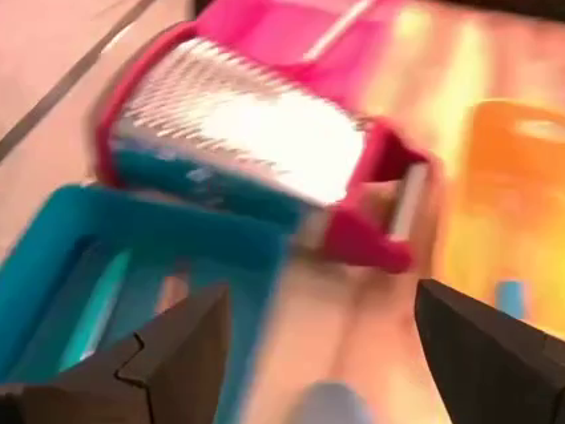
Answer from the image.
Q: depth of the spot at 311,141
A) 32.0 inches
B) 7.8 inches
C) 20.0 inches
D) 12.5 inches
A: D)
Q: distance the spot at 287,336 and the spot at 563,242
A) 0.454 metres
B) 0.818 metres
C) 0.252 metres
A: C)
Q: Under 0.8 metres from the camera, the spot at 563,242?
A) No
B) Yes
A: B)
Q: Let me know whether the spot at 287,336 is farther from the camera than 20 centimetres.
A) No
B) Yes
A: B)
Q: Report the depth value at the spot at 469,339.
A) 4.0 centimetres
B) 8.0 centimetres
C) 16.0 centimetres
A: B)
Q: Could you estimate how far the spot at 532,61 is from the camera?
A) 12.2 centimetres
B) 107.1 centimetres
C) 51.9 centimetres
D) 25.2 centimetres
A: C)
